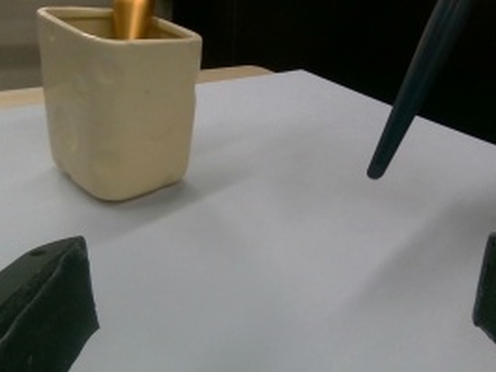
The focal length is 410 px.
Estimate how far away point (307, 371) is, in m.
0.199
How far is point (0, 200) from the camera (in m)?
0.263
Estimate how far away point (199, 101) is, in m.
0.476
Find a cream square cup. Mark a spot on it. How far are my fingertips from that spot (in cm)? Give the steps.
Where the fingertips would meet: pixel (278, 251), depth ≈ 11.4 cm
Cream square cup: pixel (118, 83), depth ≈ 23.0 cm
Forward = object depth - fingertip depth = 23.0 - 11.4 = 11.6 cm
Right of the fingertips ≈ -8.0 cm
Down from the fingertips ≈ -8.8 cm
Straight-line distance = sqrt(forward^2 + right^2 + down^2) = sqrt(11.6^2 + (-8.0)^2 + (-8.8)^2) = 16.6 cm
